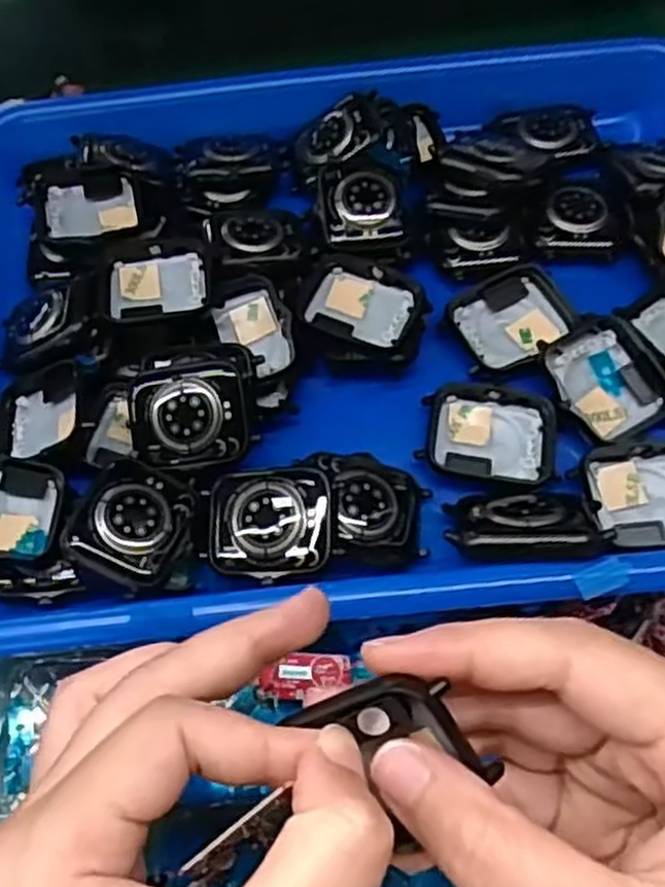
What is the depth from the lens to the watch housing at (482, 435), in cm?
28.7
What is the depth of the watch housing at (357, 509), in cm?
27.0
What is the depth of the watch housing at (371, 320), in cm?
30.7
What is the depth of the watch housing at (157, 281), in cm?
31.0
